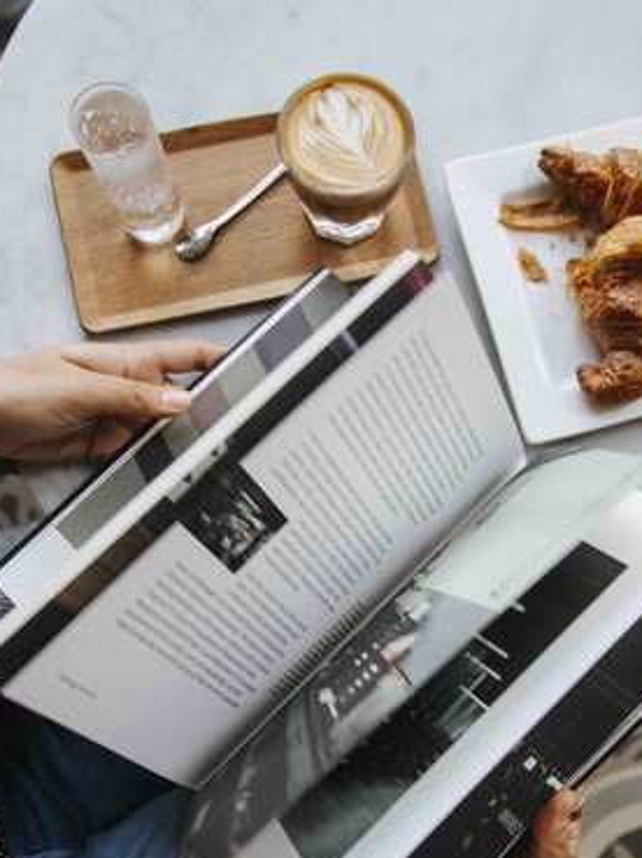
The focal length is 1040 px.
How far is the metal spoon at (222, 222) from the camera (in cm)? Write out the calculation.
Edge pixels: (179, 258), (286, 169)
Actual size parallel to the image plane ~ 13.1 cm
Apparent size = sqrt((286 - 179)**2 + (258 - 169)**2) = 139 px
Distance from the camera = focal length * actual size / apparent size = 1040 * 13.1 / 139 = 98.0 cm
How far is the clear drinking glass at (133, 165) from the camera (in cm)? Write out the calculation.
Edge pixels: (96, 85), (159, 246)
Actual size parallel to the image plane ~ 15.6 cm
Apparent size = sqrt((159 - 96)**2 + (246 - 85)**2) = 173 px
Distance from the camera = focal length * actual size / apparent size = 1040 * 15.6 / 173 = 93.8 cm
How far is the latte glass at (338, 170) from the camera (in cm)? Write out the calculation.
Edge pixels: (345, 73), (345, 246)
Actual size parallel to the image plane ~ 15.2 cm
Apparent size = 246 - 73 = 173 px
Distance from the camera = focal length * actual size / apparent size = 1040 * 15.2 / 173 = 91.4 cm
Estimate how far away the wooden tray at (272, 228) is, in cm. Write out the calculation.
Edge pixels: (63, 253), (424, 182)
Actual size parallel to the image plane ~ 35.0 cm
Apparent size = sqrt((424 - 63)**2 + (253 - 182)**2) = 368 px
Distance from the camera = focal length * actual size / apparent size = 1040 * 35.0 / 368 = 98.9 cm
